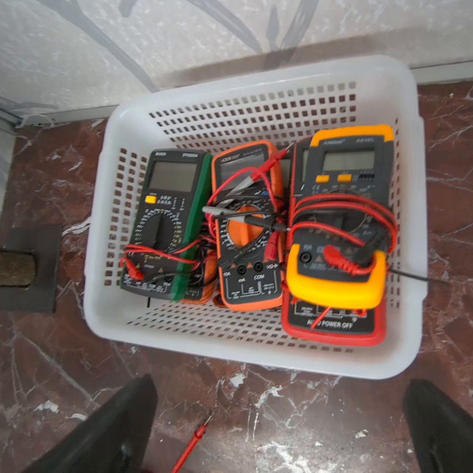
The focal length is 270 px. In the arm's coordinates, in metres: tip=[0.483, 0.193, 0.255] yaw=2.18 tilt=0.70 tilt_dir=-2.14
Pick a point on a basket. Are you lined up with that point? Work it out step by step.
Basket: pixel (256, 360)
Where the gripper would land, going straight down: (325, 333)
Offset right in the picture: about -0.064 m
Offset up in the picture: about -0.026 m
Picture right, in the arm's axes = (cos(yaw), sin(yaw)) = (cos(2.18), sin(2.18)) = (-0.572, 0.820)
Picture up, in the arm's axes = (-sin(yaw), cos(yaw)) = (-0.820, -0.572)
Move = offset right * picture right + offset up * picture up = -0.064 * (-0.572, 0.820) + (-0.026) * (-0.820, -0.572) = (0.058, -0.038) m
Target = tip + move = (0.483, 0.193) + (0.058, -0.038) = (0.541, 0.155) m
Length of the move = sqrt(0.058^2 + (-0.038)^2) = 0.069 m
Lined up (within 0.02 m)? 0.069 >= 0.02, so no
